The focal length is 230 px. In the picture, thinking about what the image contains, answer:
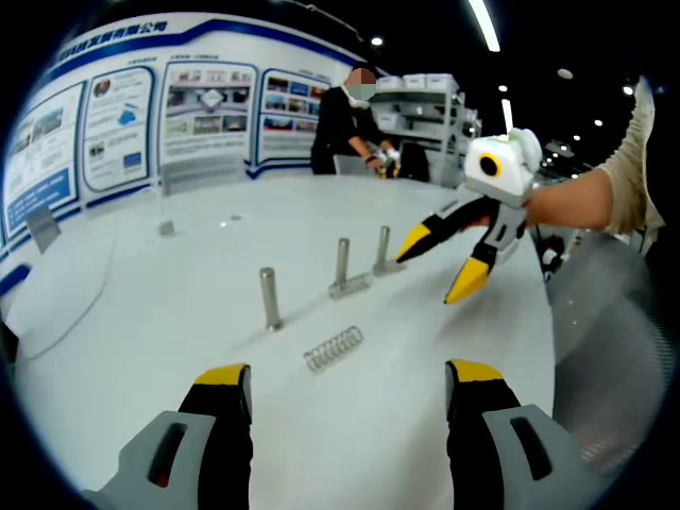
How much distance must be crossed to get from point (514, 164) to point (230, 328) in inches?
12.07

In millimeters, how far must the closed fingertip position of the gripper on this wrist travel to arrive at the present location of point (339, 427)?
48

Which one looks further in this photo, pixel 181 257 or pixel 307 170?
pixel 307 170

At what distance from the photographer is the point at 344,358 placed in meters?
0.17

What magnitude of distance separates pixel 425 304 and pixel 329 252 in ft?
0.54

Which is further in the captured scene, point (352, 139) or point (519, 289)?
point (352, 139)

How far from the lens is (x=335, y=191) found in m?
0.82

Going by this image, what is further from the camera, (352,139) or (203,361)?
(352,139)

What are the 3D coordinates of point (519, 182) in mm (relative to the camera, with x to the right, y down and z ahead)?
(168, -75, 159)

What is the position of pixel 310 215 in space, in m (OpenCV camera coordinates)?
(-0.077, -0.105, 0.513)

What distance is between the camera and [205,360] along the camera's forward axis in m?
0.14

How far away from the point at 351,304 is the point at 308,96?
2700mm

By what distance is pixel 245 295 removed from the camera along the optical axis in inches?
8.94

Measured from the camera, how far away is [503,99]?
3052mm

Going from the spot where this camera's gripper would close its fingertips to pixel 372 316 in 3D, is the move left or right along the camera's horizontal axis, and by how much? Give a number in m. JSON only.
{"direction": "right", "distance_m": 0.025}

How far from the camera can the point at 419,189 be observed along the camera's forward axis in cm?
118.5

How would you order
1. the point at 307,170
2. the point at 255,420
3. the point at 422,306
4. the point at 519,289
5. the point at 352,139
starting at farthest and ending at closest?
the point at 307,170
the point at 352,139
the point at 519,289
the point at 422,306
the point at 255,420

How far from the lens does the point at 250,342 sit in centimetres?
17.1

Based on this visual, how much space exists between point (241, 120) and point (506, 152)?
7.462ft

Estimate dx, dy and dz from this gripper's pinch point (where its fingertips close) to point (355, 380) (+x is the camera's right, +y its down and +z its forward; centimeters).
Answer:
(0.5, 3.1, 3.5)

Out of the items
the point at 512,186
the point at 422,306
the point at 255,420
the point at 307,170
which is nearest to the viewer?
the point at 255,420

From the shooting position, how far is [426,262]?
337mm

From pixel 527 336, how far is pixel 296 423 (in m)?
0.26

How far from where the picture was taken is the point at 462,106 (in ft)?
6.75

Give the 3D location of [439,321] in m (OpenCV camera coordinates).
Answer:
(0.100, 0.064, 0.215)

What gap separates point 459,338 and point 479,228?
506mm

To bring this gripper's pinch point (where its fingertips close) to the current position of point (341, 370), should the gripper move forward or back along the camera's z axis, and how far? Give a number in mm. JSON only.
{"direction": "forward", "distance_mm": 43}
